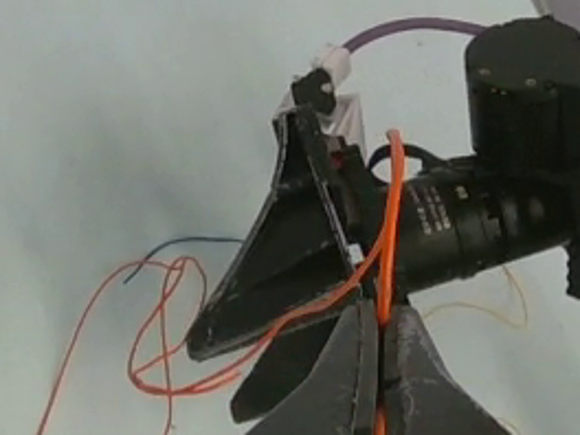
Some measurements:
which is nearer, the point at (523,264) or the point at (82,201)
the point at (82,201)

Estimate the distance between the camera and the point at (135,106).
around 642 mm

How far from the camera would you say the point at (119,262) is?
around 601 mm

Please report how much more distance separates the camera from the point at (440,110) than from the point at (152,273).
around 164 mm

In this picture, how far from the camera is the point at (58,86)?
around 622 mm

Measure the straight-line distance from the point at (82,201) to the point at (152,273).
around 68 mm

